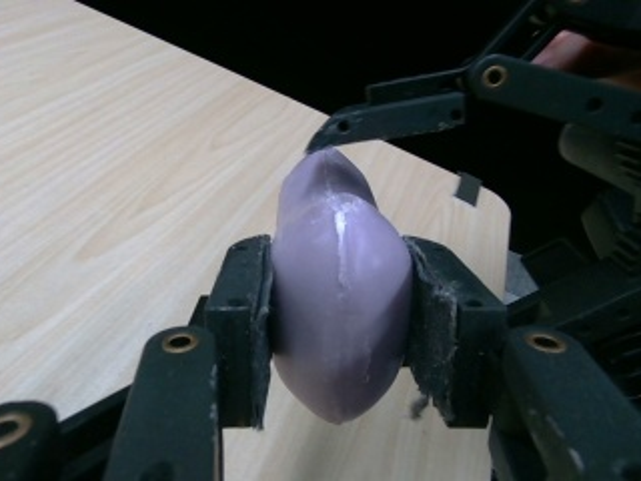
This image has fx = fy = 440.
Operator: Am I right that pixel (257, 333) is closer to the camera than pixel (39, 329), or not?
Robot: yes
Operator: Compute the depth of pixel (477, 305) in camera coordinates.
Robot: 74mm
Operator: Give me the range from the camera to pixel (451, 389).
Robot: 75mm
